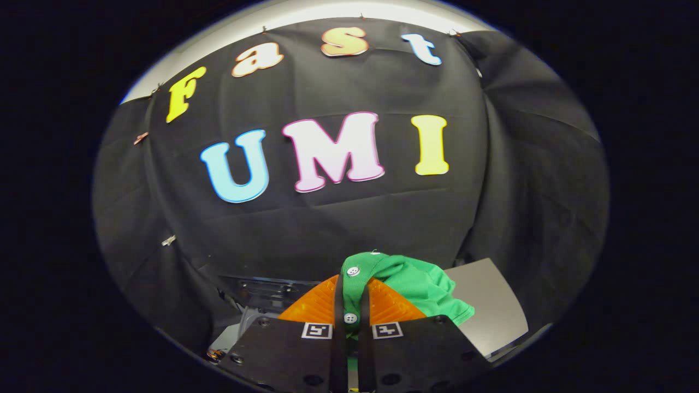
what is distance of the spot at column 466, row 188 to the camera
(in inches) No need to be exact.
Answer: approximately 30 in
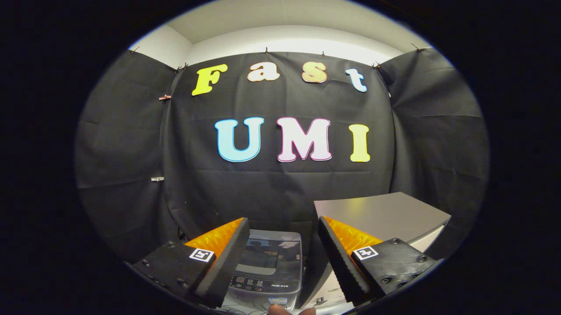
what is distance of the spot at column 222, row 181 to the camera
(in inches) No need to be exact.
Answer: approximately 33 in
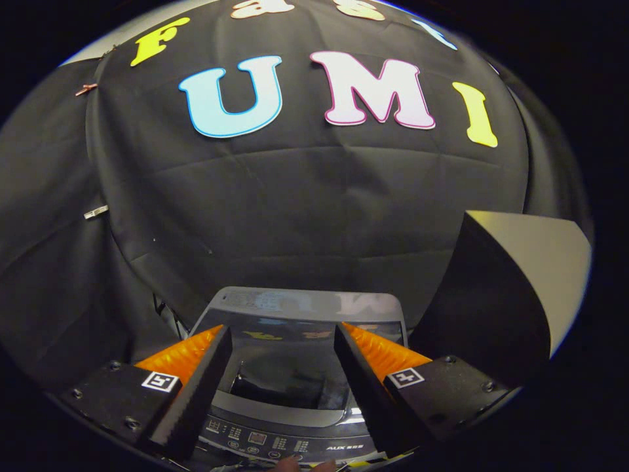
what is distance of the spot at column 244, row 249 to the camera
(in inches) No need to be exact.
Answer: approximately 27 in
